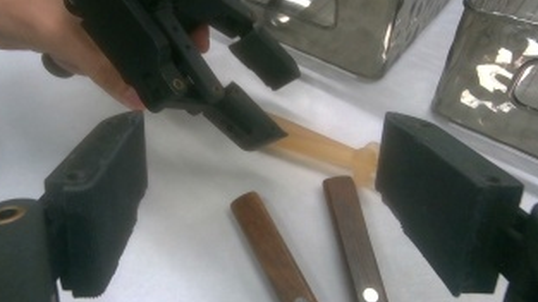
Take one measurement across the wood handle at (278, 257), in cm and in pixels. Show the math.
Real span ≈ 1.5 cm
Opposite edges: (261, 266), (290, 251)
Span in the image = √((290 - 261)² + (266 - 251)²) = 33 px
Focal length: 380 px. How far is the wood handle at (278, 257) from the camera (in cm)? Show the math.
Distance from the camera = focal length × real span / span in the image = 380 × 1.5 / 33 = 17.3 cm
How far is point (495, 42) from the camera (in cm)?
17.6
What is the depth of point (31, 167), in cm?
24.4
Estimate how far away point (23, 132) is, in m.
0.268
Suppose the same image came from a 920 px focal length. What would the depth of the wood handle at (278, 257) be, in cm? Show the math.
Distance from the camera = focal length × real span / span in the image = 920 × 1.5 / 33 = 41.8 cm
